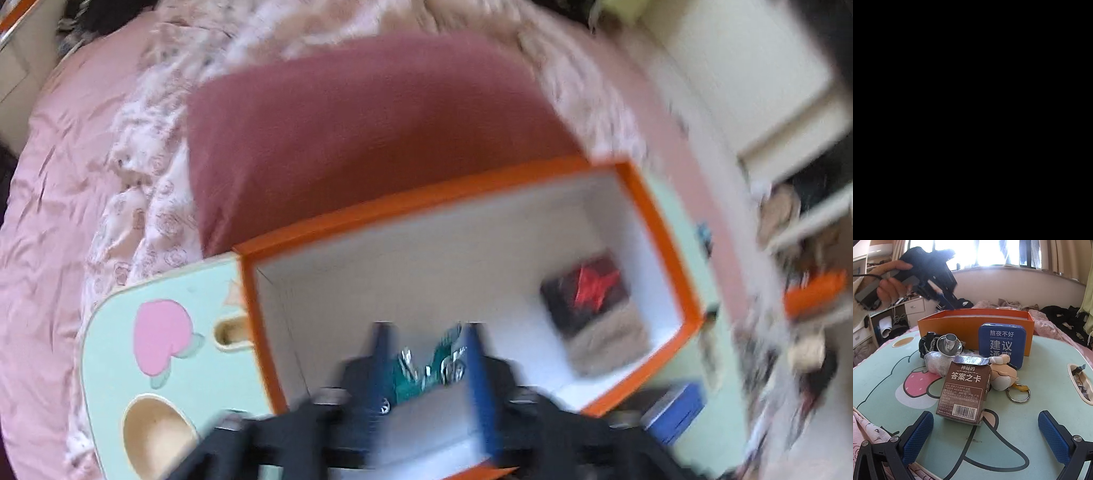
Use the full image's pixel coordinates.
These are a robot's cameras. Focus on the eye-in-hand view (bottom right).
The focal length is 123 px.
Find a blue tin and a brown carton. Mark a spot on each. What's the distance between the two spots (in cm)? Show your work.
Blue tin: at (1002, 345), depth ≈ 17.1 cm
Brown carton: at (965, 393), depth ≈ 11.2 cm
Difference across the image ≈ 7.5 cm
Depth difference = 17.1 − 11.2 = 5.9 cm
Total distance = √(difference across the image² + depth difference²) = √(7.5² + 5.9²) = 9.5 cm
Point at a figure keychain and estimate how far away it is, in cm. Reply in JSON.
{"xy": [1004, 375], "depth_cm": 13.7}
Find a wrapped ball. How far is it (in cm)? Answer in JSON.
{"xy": [935, 363], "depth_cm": 16.7}
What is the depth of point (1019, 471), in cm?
7.7
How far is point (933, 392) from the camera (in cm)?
15.9
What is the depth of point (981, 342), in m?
0.177
